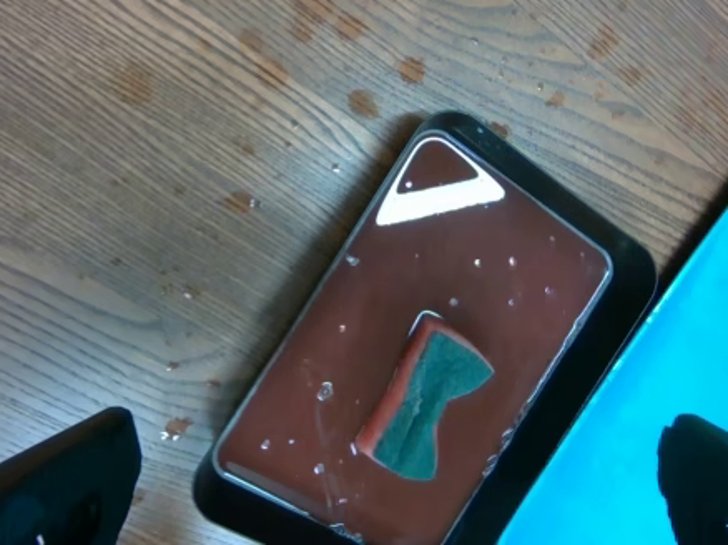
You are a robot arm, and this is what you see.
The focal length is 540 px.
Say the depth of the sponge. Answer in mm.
The range from the camera to the sponge is 347 millimetres.
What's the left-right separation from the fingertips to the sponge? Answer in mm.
Seen from the wrist camera, the sponge is offset from the fingertips by 28 millimetres right.
